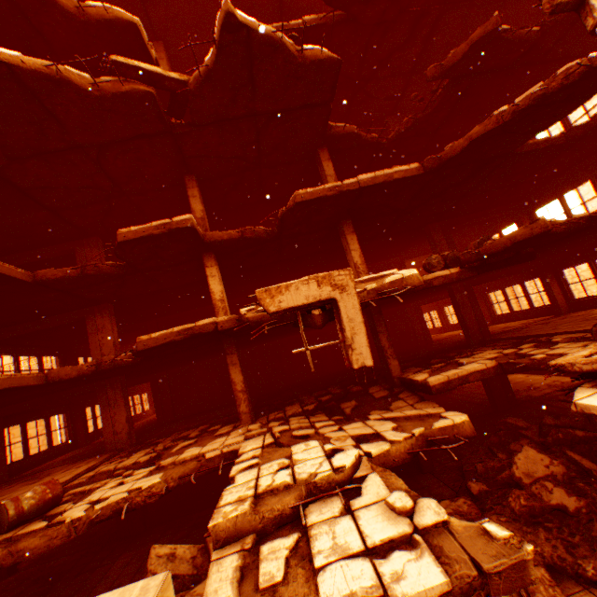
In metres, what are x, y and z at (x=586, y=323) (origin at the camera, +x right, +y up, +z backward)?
(9.16, -0.79, -9.50)

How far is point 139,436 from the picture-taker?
43.4 feet

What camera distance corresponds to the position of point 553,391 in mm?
13016

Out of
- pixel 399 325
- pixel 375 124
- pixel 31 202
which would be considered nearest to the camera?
pixel 31 202

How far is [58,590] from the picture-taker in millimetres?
8516

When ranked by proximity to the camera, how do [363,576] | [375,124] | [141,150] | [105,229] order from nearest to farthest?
[363,576] → [141,150] → [105,229] → [375,124]

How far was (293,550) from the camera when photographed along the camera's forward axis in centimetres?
322

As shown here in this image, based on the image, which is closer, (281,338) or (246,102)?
(246,102)

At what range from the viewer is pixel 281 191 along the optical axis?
13.5m

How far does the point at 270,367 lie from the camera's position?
17.1 m

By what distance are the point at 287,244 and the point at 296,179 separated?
10.7 ft

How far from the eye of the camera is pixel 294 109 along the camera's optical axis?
919cm

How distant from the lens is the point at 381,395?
367 inches

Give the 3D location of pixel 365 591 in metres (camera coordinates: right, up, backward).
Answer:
(0.58, -2.55, -2.59)

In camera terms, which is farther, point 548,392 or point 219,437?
point 548,392

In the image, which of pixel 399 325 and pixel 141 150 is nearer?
pixel 141 150

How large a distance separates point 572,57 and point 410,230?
7.65 meters

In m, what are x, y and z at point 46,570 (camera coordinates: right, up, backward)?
(-8.39, -9.05, -9.93)

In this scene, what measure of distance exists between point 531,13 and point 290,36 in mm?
11151

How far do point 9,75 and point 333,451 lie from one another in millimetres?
9894

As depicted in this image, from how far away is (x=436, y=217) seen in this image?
1339cm

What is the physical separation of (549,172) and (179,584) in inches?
682

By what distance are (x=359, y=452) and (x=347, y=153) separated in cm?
1121
